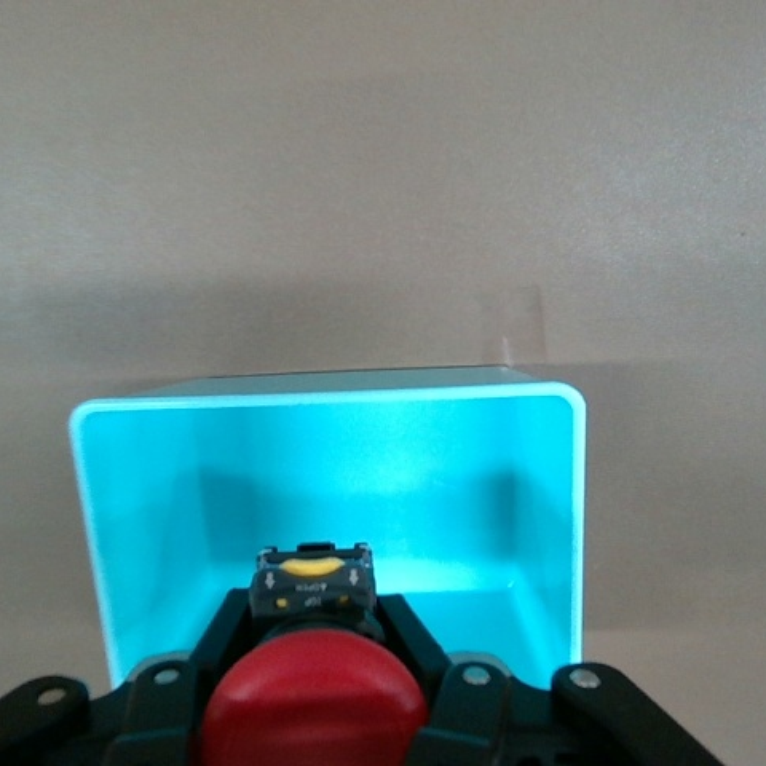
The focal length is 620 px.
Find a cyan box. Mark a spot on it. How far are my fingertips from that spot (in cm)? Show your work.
Where the fingertips would meet: at (320, 623), depth ≈ 16.4 cm
Cyan box: at (452, 469), depth ≈ 24.1 cm
Ahead = object depth - fingertip depth = 24.1 - 16.4 = 7.7 cm
Right of the fingertips ≈ 4.7 cm
Down from the fingertips ≈ -3.1 cm
Straight-line distance = √(ahead² + right² + down²) = √(7.7² + 4.7² + (-3.1)²) = 9.5 cm
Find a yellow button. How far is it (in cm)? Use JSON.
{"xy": [302, 567], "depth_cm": 14.4}
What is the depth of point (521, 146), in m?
0.216
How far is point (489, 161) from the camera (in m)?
0.218
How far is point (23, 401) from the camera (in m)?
0.252
